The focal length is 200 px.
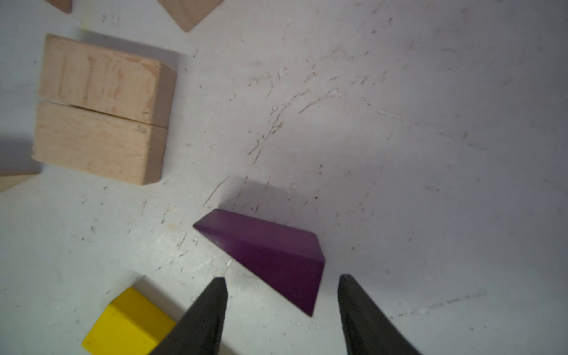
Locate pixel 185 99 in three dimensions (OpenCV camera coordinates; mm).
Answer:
(-54, -39, 112)

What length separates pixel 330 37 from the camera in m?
0.107

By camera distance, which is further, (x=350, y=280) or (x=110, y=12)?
(x=110, y=12)

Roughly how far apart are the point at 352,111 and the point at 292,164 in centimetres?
4.2

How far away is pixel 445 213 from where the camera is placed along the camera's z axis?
0.365ft

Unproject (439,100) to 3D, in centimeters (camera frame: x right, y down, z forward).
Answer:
(8.6, -3.7, 10.7)

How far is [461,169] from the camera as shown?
109mm

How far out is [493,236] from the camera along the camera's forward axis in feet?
0.365

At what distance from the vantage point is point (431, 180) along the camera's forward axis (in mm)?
110

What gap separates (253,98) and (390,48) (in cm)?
7.7

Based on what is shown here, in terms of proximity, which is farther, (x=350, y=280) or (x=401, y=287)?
(x=401, y=287)

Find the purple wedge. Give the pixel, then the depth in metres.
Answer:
(270, 255), 0.085 metres

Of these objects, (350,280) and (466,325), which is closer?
(350,280)

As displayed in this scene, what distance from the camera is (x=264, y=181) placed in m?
0.113

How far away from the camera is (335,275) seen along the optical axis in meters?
0.115

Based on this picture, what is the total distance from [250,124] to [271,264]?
68 mm

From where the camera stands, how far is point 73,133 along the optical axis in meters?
0.101

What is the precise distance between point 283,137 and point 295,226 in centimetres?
4.7
